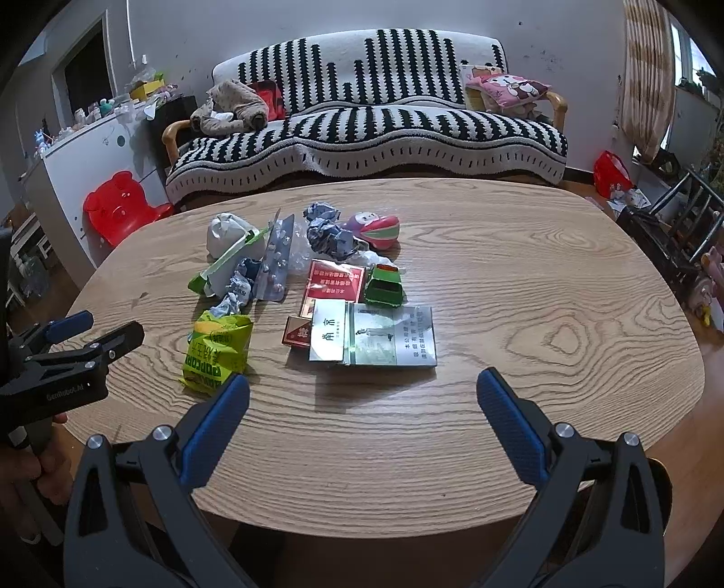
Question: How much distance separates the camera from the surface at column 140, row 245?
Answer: Roughly 18.4in

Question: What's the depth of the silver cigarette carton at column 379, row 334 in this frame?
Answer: Roughly 8.9in

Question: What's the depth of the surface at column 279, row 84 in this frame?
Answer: Roughly 41.9in

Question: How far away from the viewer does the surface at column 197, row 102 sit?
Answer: Roughly 46.7in

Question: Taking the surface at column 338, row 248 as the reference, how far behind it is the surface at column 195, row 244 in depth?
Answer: Roughly 5.8in

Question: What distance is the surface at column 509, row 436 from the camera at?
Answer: Roughly 3.0in

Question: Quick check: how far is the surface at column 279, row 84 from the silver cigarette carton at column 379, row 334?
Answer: Roughly 57.8in

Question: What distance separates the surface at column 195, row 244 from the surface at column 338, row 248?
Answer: Roughly 12.3in

